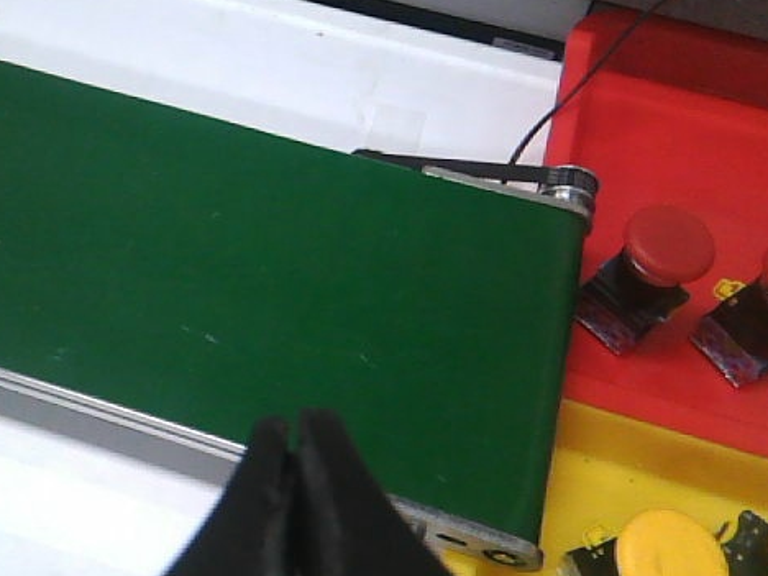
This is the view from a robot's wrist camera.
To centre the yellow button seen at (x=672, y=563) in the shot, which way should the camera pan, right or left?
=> right
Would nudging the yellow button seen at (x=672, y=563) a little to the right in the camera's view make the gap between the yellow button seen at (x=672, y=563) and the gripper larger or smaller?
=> larger
